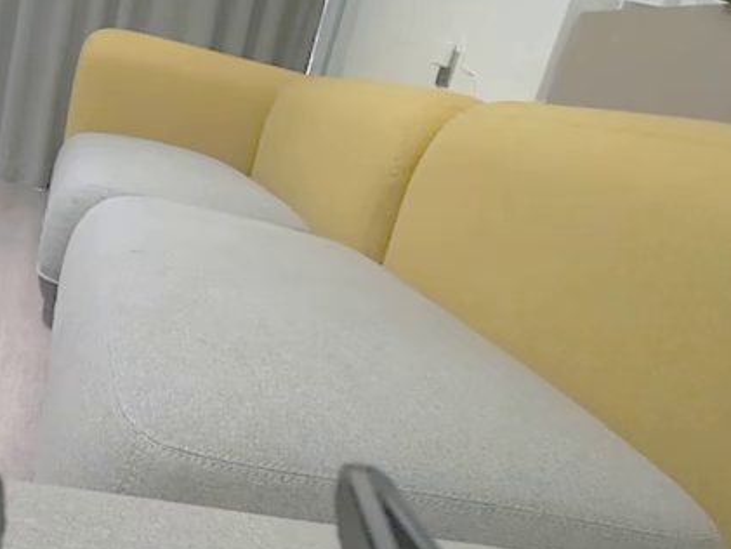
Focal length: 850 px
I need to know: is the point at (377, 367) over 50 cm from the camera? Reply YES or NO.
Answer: YES
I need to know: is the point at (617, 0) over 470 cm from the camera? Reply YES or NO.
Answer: NO
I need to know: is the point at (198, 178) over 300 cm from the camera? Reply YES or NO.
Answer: NO
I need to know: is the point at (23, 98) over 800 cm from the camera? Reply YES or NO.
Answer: NO
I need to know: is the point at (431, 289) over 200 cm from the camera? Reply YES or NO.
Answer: NO
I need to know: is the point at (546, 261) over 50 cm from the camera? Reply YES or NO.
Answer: YES
